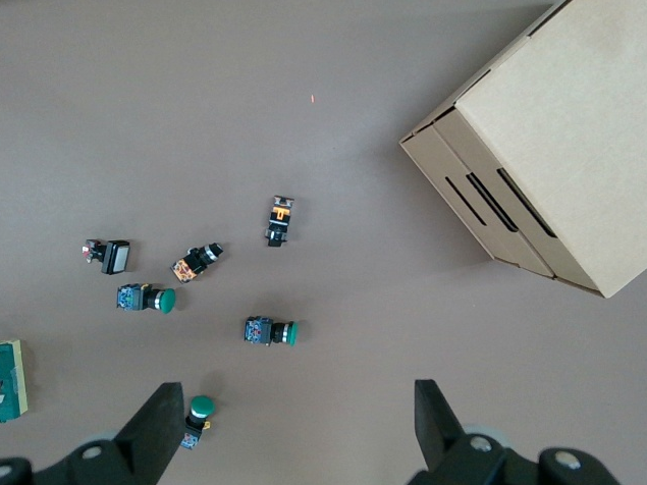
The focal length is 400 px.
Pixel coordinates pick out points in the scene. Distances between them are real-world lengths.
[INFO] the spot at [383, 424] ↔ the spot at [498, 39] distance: 25.2 inches
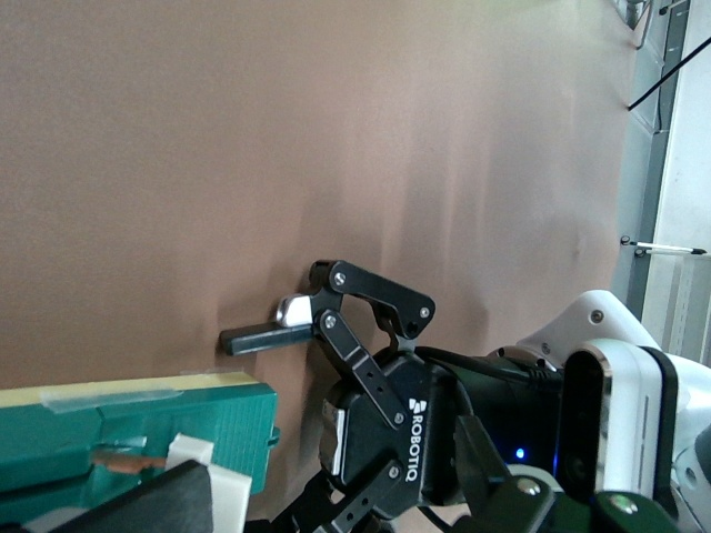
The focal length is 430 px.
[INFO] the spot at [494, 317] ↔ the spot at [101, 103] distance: 12.6 inches
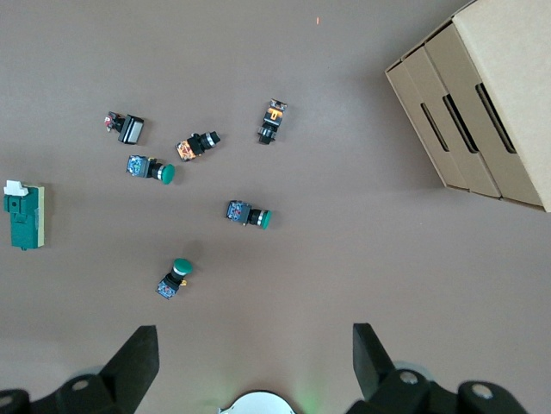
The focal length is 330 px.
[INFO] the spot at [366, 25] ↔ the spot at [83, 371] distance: 35.3 inches
